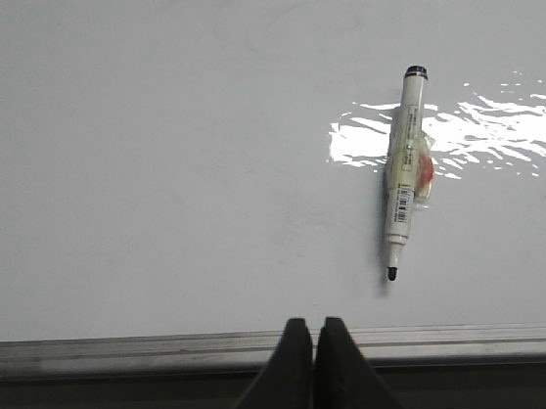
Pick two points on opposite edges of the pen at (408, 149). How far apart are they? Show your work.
Real size ≈ 12.2 cm
Endpoints: (388, 253), (424, 67)
Size in the image = sqrt((424 - 388)^2 + (253 - 67)^2) = 189 px
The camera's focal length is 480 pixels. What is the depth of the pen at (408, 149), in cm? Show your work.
Depth = focal length * real size / size in the image = 480 * 12.2 / 189 = 31.0 cm
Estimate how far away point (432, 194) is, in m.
0.318
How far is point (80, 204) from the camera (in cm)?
31.5
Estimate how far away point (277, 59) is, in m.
0.350
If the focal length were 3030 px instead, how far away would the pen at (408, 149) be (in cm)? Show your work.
Depth = focal length * real size / size in the image = 3030 * 12.2 / 189 = 195.6 cm
